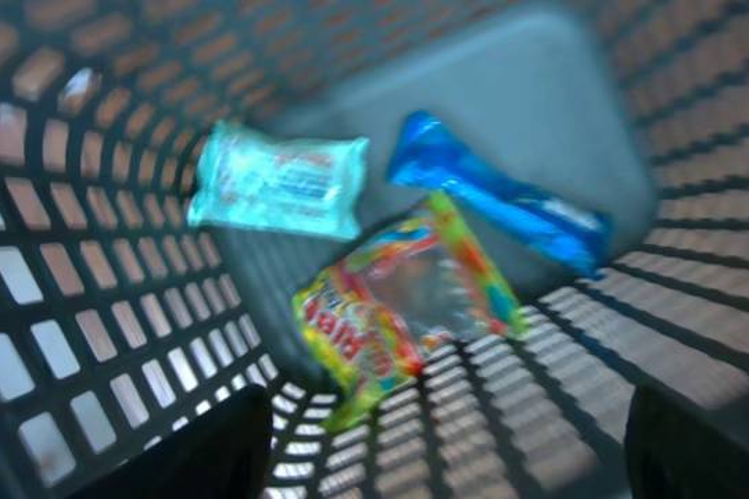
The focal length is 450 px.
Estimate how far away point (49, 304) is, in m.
0.211
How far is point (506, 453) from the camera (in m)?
0.215
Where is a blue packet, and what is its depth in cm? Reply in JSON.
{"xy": [504, 208], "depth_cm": 35.9}
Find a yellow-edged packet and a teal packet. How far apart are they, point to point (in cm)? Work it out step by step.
Yellow-edged packet: pixel (400, 300), depth ≈ 35.0 cm
Teal packet: pixel (276, 176), depth ≈ 34.5 cm
Offset across the image ≈ 13.4 cm
Depth offset = 35.0 - 34.5 = 0.5 cm
Total distance = √(offset across the image² + depth offset²) = √(13.4² + 0.5²) = 13.4 cm
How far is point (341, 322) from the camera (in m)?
0.353
